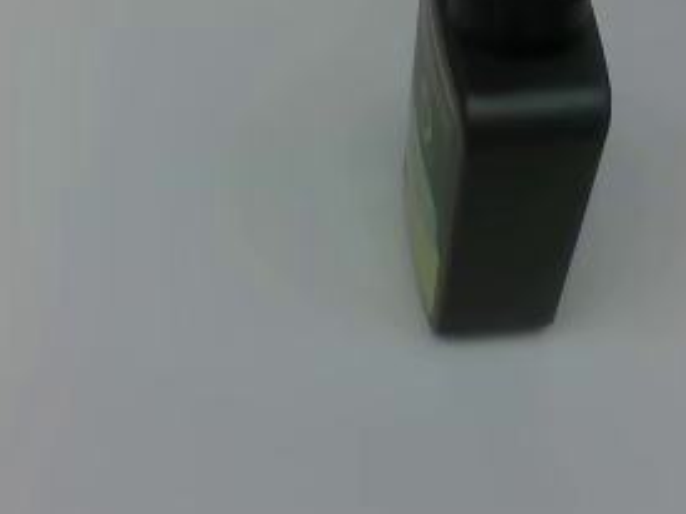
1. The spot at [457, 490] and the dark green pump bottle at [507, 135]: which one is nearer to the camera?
the dark green pump bottle at [507, 135]
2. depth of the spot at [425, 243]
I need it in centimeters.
40.1 centimeters
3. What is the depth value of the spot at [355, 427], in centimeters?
40.0 centimeters
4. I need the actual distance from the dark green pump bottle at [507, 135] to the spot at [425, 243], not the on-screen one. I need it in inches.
2.8 inches
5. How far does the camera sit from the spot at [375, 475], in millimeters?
393 millimeters
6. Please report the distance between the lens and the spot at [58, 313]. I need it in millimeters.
416 millimeters
